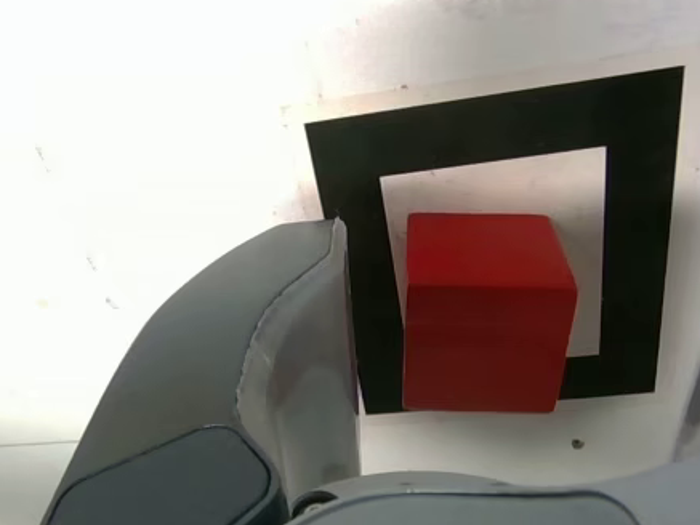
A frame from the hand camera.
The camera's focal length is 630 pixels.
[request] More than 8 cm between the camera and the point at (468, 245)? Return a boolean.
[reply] true
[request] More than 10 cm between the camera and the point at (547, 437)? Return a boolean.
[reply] true
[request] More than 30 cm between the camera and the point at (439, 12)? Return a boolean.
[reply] false
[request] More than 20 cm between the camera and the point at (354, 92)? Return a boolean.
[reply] false
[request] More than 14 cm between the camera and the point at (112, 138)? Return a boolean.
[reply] true
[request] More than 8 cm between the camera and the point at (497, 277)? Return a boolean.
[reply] true
